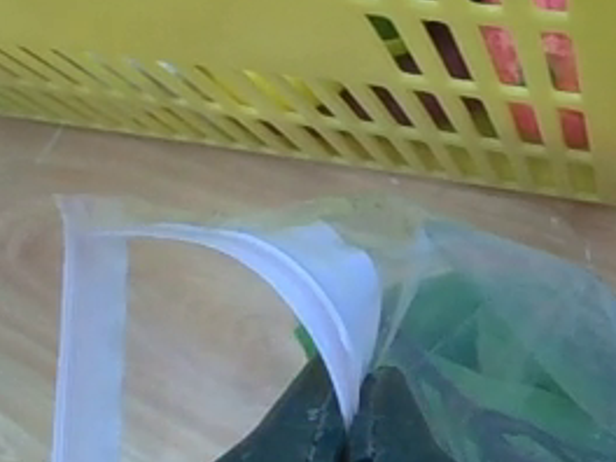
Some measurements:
Input: Tell me the distance from the camera to the spot at (10,136). (in metres) Roughly is fine.
Output: 0.50 m
Input: Tell me the distance from the camera to the spot at (197,131). (in metres) Roughly is fine.
Output: 0.42 m
Input: Tell me the distance from the camera to the spot at (152,437). (in metres) Roughly is fine.
Output: 0.41 m
Input: Tell me the distance from the camera to the spot at (575,227). (in metres) Roughly is fine.
Output: 0.38 m
Input: Tell me the distance from the camera to the spot at (591,61). (in metres) Roughly is fine.
Output: 0.24 m
Input: Tell me the distance from the camera to the spot at (418,176). (in metres) Roughly is fine.
Output: 0.41 m
